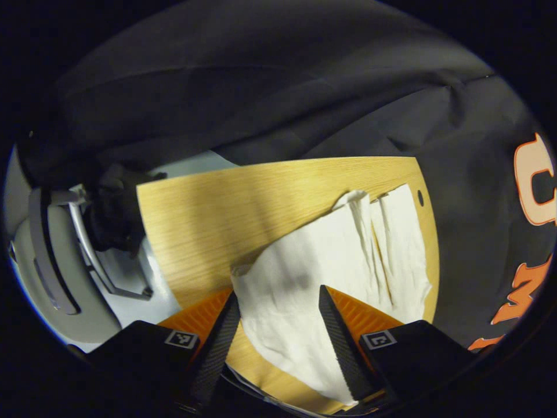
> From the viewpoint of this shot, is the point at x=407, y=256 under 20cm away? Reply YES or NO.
NO
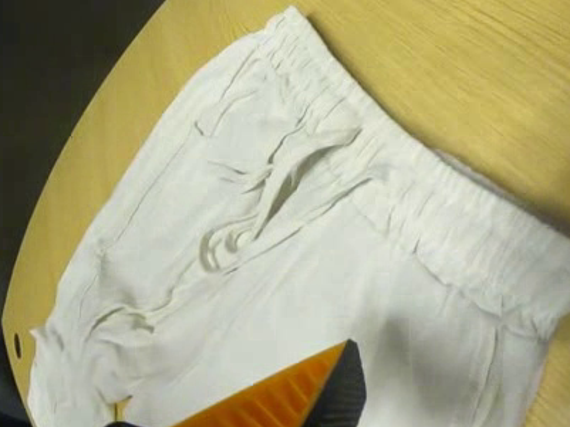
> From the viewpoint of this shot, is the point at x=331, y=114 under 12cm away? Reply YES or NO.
NO
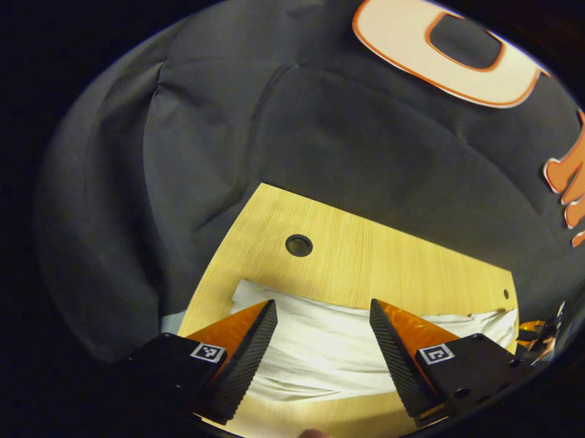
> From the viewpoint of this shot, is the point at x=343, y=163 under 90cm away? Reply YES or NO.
YES
